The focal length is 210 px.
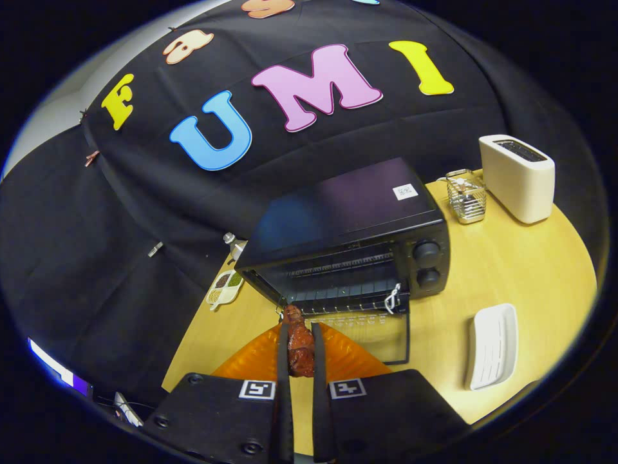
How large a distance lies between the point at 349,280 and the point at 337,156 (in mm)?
480

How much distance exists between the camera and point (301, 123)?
0.607m

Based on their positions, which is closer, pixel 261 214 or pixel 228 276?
pixel 228 276

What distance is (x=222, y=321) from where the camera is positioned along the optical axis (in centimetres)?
53.3

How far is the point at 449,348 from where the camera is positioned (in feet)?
0.694

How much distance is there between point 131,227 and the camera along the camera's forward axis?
856mm

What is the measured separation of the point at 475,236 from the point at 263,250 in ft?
1.389

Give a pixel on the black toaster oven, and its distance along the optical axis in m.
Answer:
(356,238), 0.251 m

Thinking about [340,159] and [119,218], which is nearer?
[340,159]

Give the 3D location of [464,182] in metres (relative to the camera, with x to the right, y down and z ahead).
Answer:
(0.391, -0.146, 0.409)

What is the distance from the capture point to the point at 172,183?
2.555 ft

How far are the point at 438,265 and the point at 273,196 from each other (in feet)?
2.209

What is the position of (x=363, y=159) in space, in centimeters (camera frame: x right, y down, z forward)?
(18.7, -28.3, 66.3)

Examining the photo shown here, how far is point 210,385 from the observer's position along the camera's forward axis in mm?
50

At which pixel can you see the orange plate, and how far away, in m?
(353, 357), 0.082 m

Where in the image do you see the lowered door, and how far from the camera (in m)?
(376,332), 0.304 m

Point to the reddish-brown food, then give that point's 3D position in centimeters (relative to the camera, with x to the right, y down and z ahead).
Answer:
(300,348), at (-0.4, 6.9, 9.4)

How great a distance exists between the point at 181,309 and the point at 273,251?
0.952 metres

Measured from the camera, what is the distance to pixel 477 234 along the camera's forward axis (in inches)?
13.40

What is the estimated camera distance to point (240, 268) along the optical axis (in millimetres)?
337

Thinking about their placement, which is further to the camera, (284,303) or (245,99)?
(245,99)
